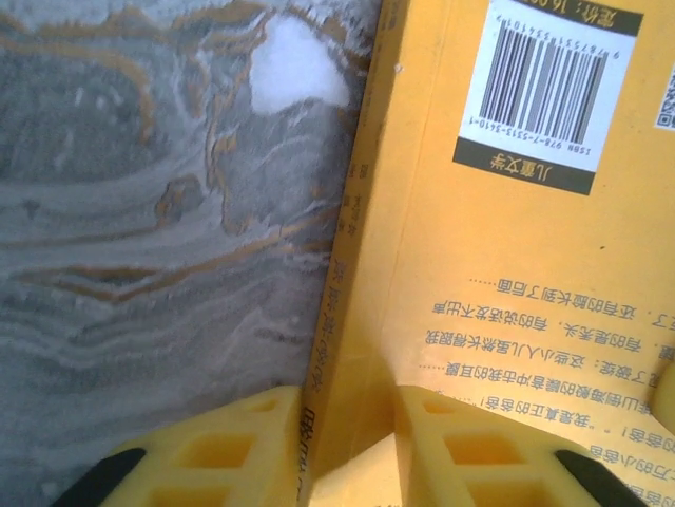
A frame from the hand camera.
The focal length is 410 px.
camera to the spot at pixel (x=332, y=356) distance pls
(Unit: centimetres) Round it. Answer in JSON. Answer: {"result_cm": 9}
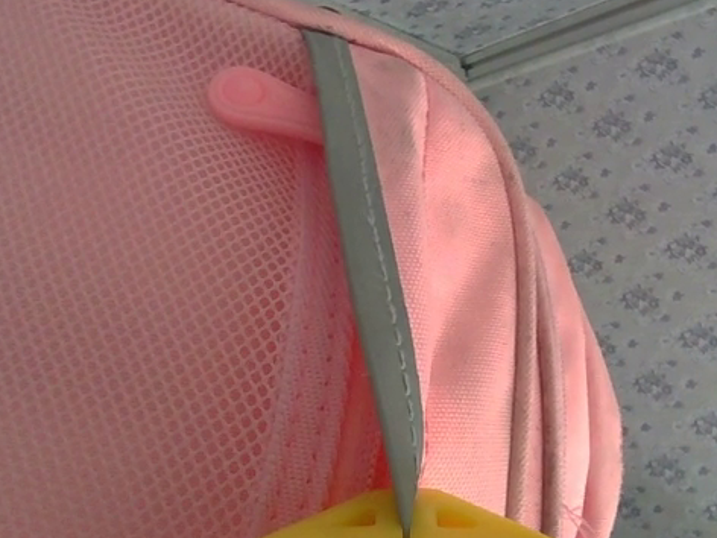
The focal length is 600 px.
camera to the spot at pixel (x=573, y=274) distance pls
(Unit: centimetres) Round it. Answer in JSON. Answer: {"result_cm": 82}
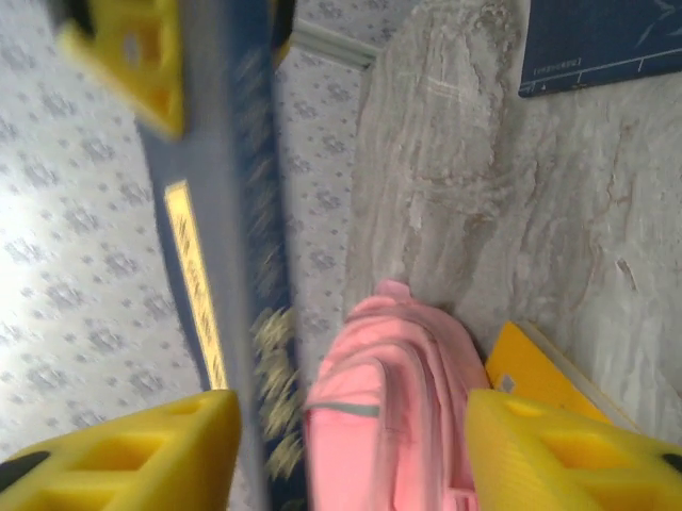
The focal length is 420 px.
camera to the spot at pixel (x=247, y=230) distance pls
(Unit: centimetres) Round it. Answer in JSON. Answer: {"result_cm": 10}
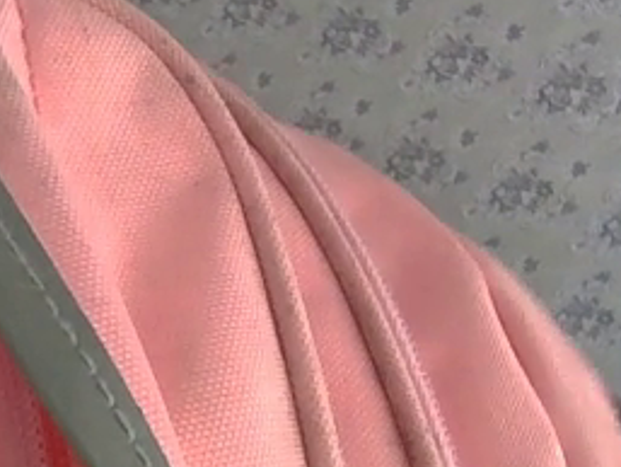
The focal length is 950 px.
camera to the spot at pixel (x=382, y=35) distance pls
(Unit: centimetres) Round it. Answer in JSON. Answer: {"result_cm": 78}
